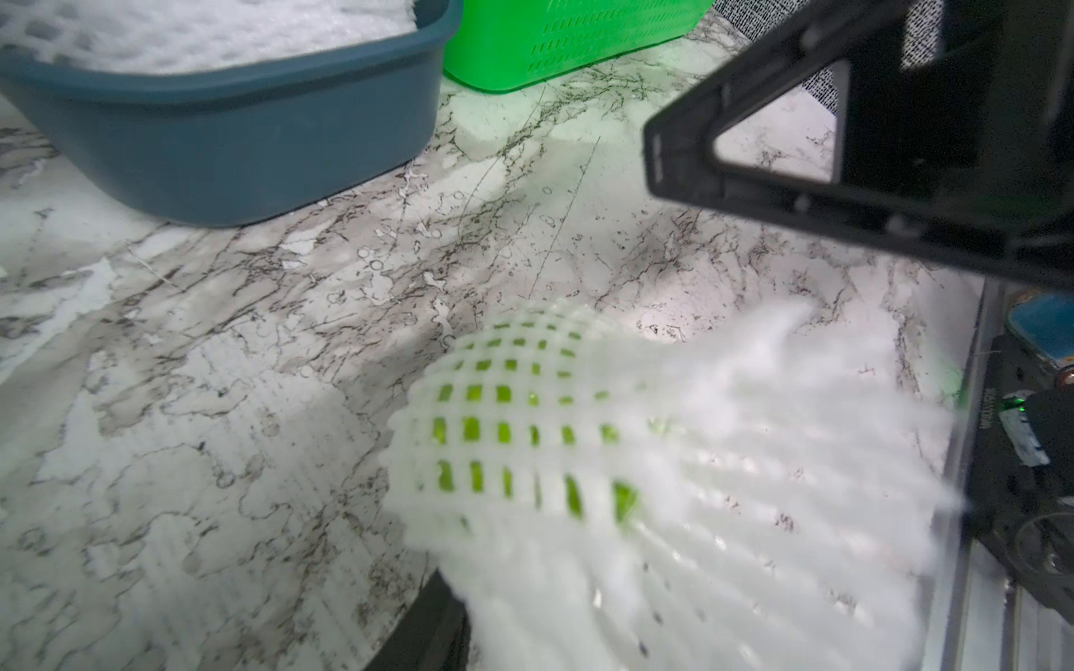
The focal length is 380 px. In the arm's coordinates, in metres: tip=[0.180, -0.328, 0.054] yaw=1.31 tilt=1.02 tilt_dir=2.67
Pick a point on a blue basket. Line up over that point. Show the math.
Blue basket: pixel (221, 147)
Going straight down, the gripper lands at: (508, 558)
Offset right in the picture ≈ -0.109 m
Offset up in the picture ≈ 0.106 m
Picture right, in the arm's axes = (cos(yaw), sin(yaw)) = (cos(1.31), sin(1.31)) = (0.258, 0.966)
Picture up, in the arm's axes = (-sin(yaw), cos(yaw)) = (-0.966, 0.258)
Move = offset right × picture right + offset up × picture up = -0.109 × (0.258, 0.966) + 0.106 × (-0.966, 0.258) = (-0.131, -0.078) m
New position = tip + move = (0.180, -0.328) + (-0.131, -0.078) = (0.049, -0.406) m
Length of the move = √((-0.131)² + (-0.078)²) = 0.152 m
Lined up before the move (within 0.02 m)? 0.152 ≥ 0.02, so no
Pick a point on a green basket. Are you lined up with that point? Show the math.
Green basket: pixel (520, 43)
Going straight down, the gripper lands at: (508, 558)
Offset right in the picture ≈ -0.016 m, ignoring height (the point only appears right of the landing spot because of the viewpoint)
Offset up in the picture ≈ 0.237 m
Picture right, in the arm's axes = (cos(yaw), sin(yaw)) = (cos(1.31), sin(1.31)) = (0.258, 0.966)
Picture up, in the arm's axes = (-sin(yaw), cos(yaw)) = (-0.966, 0.258)
Move = offset right × picture right + offset up × picture up = -0.016 × (0.258, 0.966) + 0.237 × (-0.966, 0.258) = (-0.233, 0.046) m
New position = tip + move = (0.180, -0.328) + (-0.233, 0.046) = (-0.053, -0.282) m
Length of the move = √((-0.233)² + 0.046²) = 0.237 m
Lined up (within 0.02 m)? 0.237 ≥ 0.02, so no
